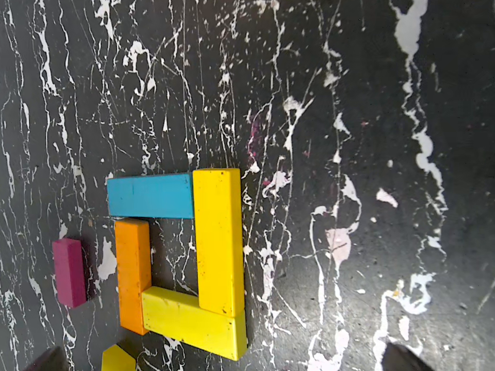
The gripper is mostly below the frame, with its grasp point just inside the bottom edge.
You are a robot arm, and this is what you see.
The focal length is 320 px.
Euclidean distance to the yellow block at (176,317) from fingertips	16 cm
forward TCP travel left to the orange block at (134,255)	14 cm
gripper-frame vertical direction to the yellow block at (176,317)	down
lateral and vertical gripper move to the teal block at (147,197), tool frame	left by 6 cm / down by 3 cm
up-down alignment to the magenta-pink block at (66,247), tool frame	down by 11 cm
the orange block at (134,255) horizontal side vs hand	left
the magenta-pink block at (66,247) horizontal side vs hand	left
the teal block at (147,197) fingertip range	17 cm
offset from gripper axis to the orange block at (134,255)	left by 8 cm / down by 8 cm
